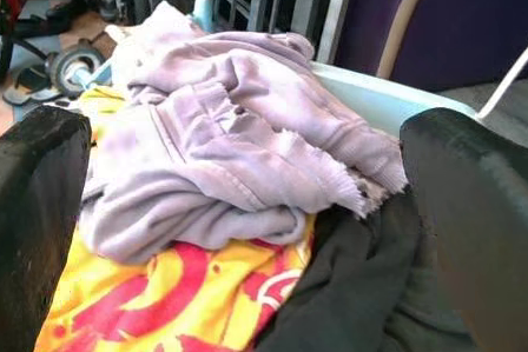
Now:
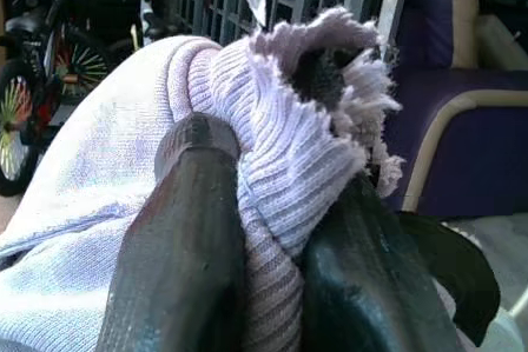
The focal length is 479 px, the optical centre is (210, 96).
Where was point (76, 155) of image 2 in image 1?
moved
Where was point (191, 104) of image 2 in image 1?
out of view
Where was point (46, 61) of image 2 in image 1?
out of view
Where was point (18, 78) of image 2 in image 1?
out of view
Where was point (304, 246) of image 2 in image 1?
on the gripper
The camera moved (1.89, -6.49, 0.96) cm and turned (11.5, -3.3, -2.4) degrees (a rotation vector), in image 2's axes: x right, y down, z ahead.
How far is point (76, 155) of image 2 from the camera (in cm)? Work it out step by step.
In image 1: it moved, so can't triangulate
Estimated depth ≈ 11.9 cm
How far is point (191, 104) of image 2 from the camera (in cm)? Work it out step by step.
In image 1: out of view, so can't triangulate
Estimated depth ≈ 10.4 cm
